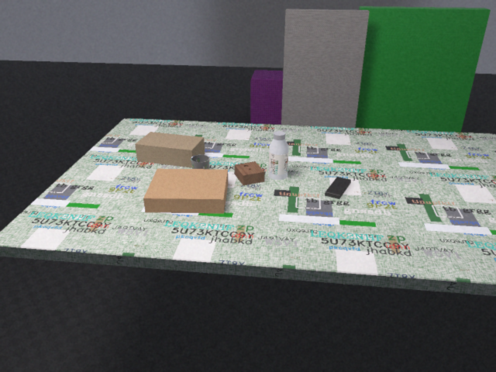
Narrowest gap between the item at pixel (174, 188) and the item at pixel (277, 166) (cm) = 11.0cm
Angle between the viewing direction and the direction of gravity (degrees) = 62°
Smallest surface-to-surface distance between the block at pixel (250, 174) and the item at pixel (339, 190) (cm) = 16.0cm
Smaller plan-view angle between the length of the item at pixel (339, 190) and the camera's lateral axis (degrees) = 62°
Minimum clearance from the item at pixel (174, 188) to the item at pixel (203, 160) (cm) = 3.5cm
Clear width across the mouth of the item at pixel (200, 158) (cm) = 4.6cm
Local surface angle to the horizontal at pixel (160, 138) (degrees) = 0°
